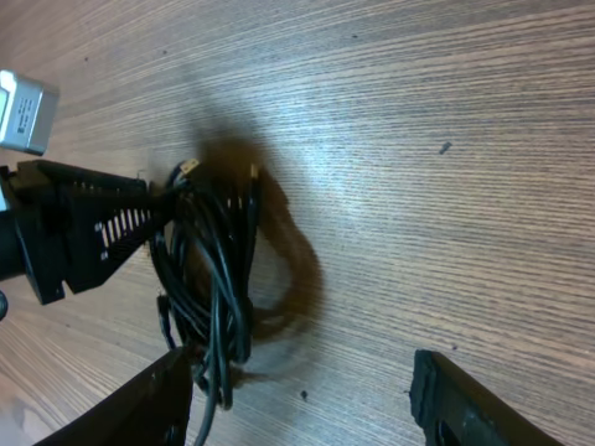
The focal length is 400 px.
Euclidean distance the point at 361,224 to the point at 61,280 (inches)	7.1
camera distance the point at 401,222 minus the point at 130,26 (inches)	-5.5
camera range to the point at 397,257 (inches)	8.2
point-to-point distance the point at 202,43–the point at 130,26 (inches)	3.9
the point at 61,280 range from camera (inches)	9.5
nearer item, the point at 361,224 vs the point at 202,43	point at 361,224
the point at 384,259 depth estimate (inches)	8.4
